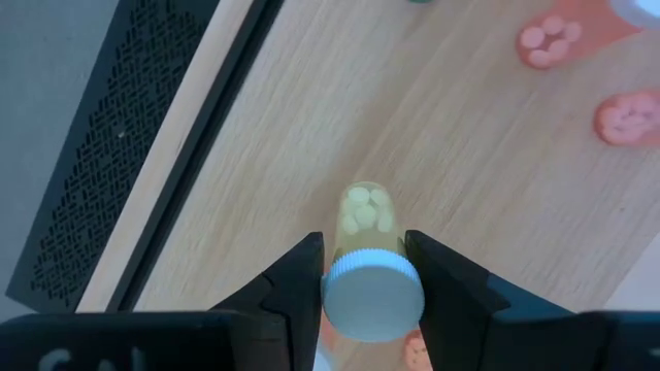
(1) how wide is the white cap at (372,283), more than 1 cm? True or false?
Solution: true
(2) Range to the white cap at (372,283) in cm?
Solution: 7.8 cm
